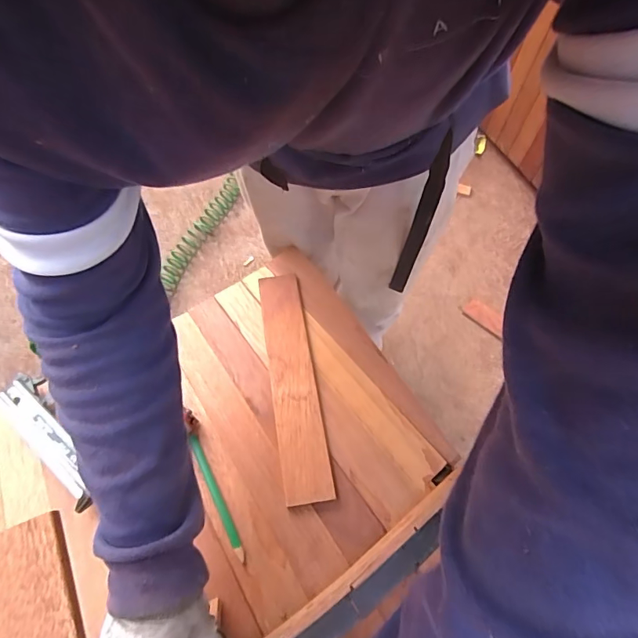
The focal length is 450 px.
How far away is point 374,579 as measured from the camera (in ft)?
1.576

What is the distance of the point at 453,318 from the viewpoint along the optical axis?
4.070ft

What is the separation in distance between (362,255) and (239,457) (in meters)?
0.346

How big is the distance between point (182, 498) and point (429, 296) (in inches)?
39.39

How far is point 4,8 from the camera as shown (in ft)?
0.625

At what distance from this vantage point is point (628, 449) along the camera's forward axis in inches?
4.95

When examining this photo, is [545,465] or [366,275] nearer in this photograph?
[545,465]

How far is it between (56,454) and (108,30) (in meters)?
0.544

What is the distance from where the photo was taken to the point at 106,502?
368 mm

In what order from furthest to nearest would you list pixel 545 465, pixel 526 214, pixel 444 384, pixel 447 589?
pixel 526 214, pixel 444 384, pixel 447 589, pixel 545 465

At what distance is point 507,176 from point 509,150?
0.085 m

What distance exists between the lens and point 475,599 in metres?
0.148

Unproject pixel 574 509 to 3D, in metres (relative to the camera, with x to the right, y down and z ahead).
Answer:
(0.076, 0.056, 0.133)

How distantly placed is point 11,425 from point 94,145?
533mm

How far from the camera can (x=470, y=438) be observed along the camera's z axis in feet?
3.504

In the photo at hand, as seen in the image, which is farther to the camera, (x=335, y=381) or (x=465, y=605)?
(x=335, y=381)

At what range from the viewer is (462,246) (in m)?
1.344

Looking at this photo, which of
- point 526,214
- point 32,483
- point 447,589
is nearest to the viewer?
point 447,589

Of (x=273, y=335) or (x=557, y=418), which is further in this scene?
(x=273, y=335)

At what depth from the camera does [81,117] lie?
0.221m

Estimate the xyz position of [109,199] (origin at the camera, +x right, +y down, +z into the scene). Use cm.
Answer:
(-14.1, -8.1, 30.1)

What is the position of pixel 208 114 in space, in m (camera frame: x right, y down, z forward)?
(-0.053, -0.098, 0.214)

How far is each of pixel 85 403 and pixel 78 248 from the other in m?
0.130
